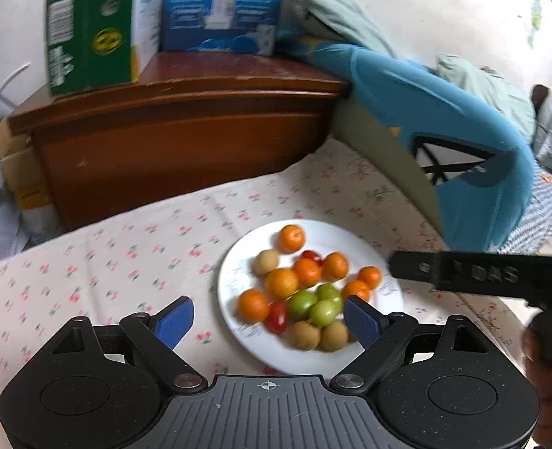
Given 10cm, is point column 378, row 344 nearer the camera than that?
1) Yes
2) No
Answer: 1
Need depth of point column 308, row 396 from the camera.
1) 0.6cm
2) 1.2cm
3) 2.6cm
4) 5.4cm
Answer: 4
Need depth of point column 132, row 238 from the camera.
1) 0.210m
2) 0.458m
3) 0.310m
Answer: 3
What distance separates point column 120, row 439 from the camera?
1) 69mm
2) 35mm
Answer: 2
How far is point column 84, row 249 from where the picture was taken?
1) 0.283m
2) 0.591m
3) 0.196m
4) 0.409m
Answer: 1
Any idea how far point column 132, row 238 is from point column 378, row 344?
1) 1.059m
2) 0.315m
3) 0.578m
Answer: 2
